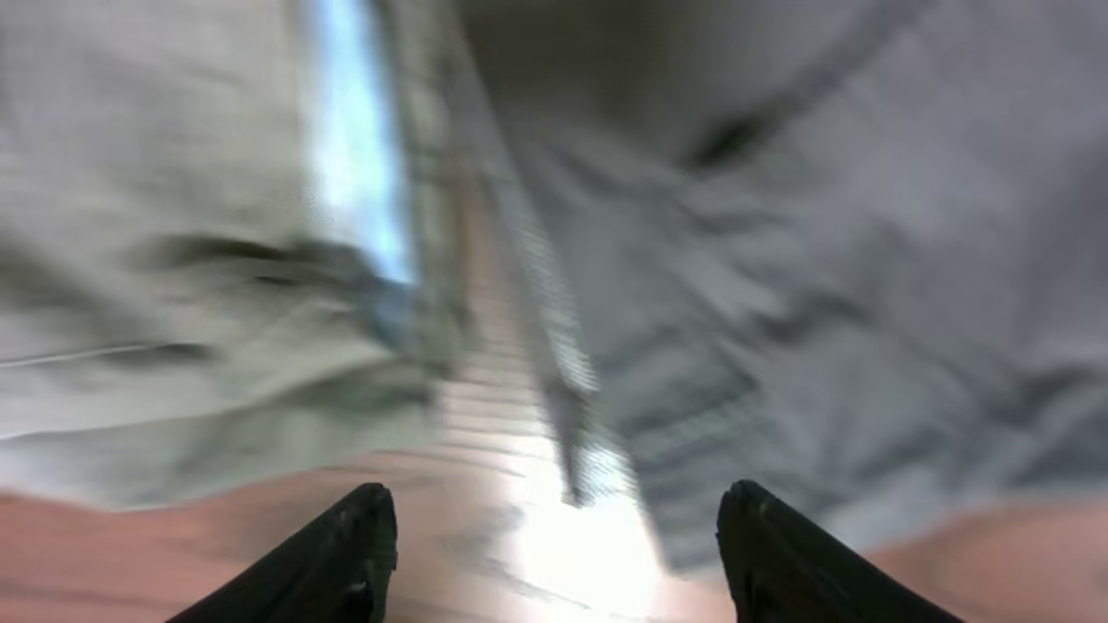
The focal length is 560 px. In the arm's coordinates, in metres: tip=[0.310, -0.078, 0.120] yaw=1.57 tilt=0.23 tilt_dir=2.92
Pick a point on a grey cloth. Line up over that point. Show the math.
Grey cloth: pixel (840, 293)
Where the gripper would land: (538, 320)
Gap right in the picture: about 0.122 m
Gap up in the picture: about 0.012 m
Picture right, in the arm's axes = (cos(yaw), sin(yaw)) = (cos(1.57), sin(1.57)) = (0.001, 1.000)
Picture up, in the arm's axes = (-sin(yaw), cos(yaw)) = (-1.000, 0.001)
Move = gap right * picture right + gap up * picture up = 0.122 * (0.001, 1.000) + 0.012 * (-1.000, 0.001) = (-0.012, 0.122) m
Target = tip + move = (0.310, -0.078) + (-0.012, 0.122) = (0.298, 0.044) m
Distance to move = sqrt((-0.012)^2 + 0.122^2) = 0.123 m
Already lined up (within 0.02 m)? 0.123 >= 0.02, so no
